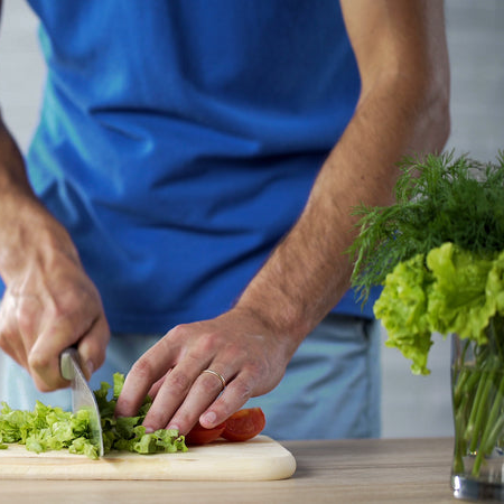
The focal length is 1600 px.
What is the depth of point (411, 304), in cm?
112.9
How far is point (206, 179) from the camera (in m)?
1.73
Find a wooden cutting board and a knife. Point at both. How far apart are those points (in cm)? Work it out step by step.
Wooden cutting board: pixel (74, 467), depth ≈ 123.1 cm
Knife: pixel (82, 392), depth ≈ 131.0 cm
Difference in the image plane ≈ 5.1 cm
Depth difference = 131.0 - 123.1 = 7.9 cm
Distance = √(difference in the image plane² + depth difference²) = √(5.1² + 7.9²) = 9.4 cm
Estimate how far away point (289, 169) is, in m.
1.73
